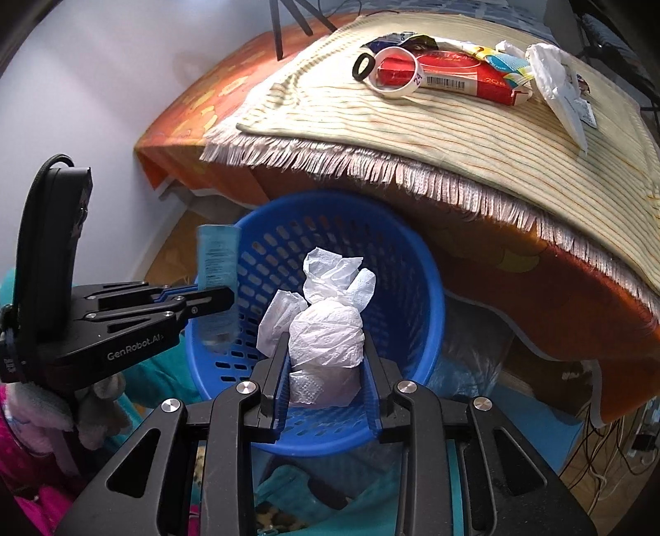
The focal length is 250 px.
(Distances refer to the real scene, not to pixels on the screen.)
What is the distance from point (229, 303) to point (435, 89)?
0.27 m

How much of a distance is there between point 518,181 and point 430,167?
0.220 ft

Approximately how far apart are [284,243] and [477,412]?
288 millimetres

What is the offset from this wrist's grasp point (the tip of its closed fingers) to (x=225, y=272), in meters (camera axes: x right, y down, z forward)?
(-0.077, -0.037, 0.055)

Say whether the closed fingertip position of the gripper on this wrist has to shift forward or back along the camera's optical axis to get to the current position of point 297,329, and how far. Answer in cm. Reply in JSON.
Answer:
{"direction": "back", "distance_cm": 2.2}

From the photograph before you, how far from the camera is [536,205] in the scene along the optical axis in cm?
12.0

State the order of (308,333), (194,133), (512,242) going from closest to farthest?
(308,333), (512,242), (194,133)

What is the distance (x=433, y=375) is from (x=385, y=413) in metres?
0.35

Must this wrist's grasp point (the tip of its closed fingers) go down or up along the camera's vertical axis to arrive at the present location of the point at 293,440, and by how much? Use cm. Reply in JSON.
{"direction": "down", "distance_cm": 10.3}

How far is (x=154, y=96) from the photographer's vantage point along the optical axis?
490mm

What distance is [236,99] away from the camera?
0.32 m

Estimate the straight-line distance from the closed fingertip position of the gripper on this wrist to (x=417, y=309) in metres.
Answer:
0.13

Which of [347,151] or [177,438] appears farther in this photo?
[347,151]

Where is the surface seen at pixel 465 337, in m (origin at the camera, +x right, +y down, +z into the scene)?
(0.236, 0.105, 0.369)

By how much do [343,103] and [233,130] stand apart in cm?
14.3

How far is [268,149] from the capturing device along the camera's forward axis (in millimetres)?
222

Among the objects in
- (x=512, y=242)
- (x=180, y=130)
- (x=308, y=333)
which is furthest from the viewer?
(x=180, y=130)

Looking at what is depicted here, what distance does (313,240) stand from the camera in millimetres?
322

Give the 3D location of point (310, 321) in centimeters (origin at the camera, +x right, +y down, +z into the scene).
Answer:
(-0.6, 2.0, 10.6)

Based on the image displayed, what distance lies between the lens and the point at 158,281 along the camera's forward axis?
0.69 m

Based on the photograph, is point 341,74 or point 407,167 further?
point 341,74

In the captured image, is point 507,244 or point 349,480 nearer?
point 507,244

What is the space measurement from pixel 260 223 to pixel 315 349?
0.21 meters

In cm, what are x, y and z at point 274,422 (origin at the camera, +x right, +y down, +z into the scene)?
(-1.5, 4.6, 6.7)

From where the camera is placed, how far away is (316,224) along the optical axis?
0.29m

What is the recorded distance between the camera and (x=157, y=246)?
73.9 cm

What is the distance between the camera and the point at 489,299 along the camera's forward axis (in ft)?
0.78
